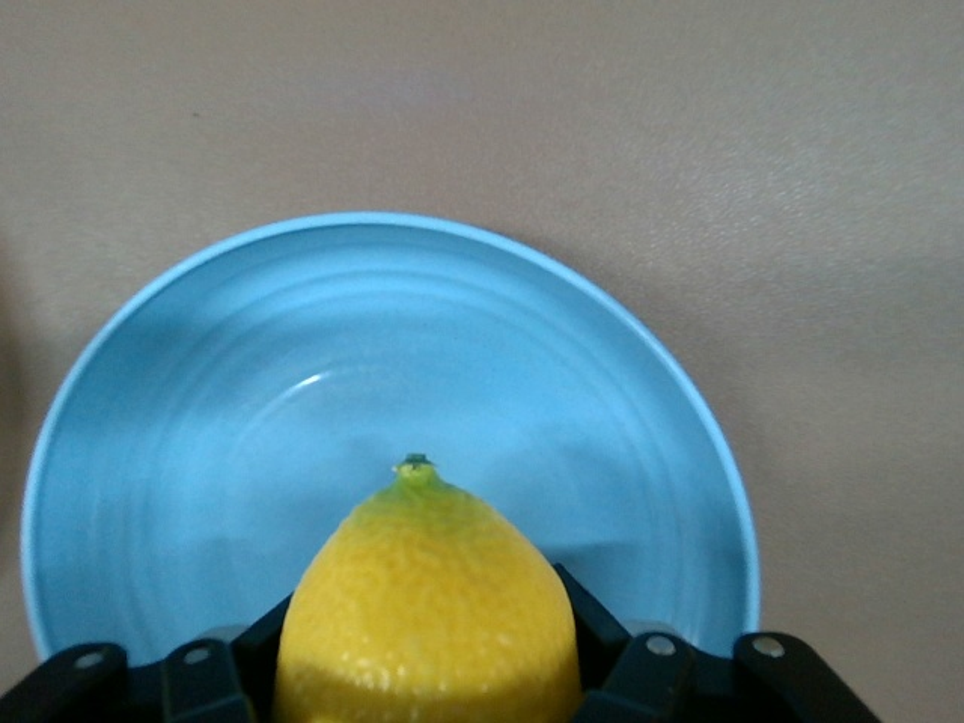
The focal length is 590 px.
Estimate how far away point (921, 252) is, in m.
0.157
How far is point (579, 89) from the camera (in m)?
0.160
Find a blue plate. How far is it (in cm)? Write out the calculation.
Pixel: (303, 347)
Edge pixels: (38, 442), (720, 431)
Size in pixels = sqrt((720 - 38)**2 + (442 - 431)**2) = 682 px
Physical size ~ 18.0 cm
Depth = focal length * physical size / size in pixels = 590 * 18.0 / 682 = 15.6 cm
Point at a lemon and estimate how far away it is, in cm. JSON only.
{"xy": [425, 604], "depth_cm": 10.1}
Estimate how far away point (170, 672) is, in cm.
9.9
